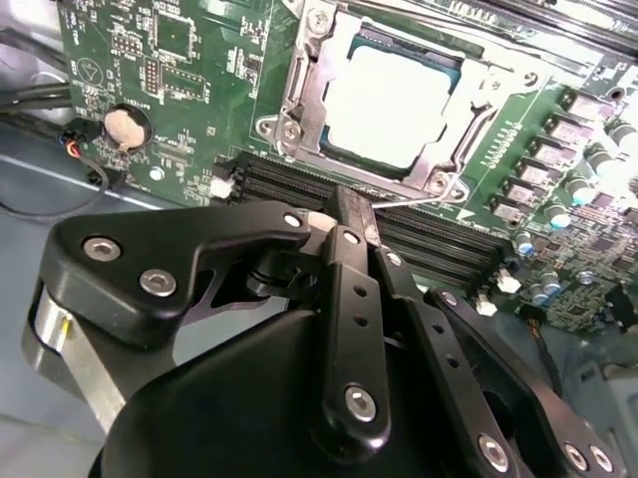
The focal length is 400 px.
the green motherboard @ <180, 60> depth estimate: 0.17 m
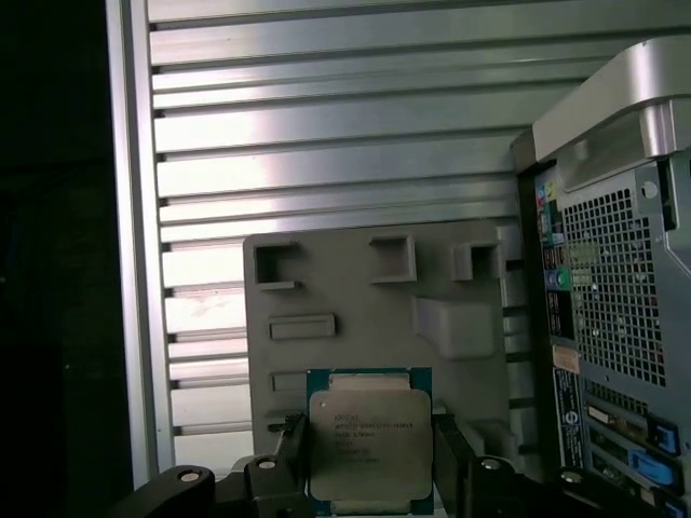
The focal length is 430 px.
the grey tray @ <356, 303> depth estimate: 0.36 m
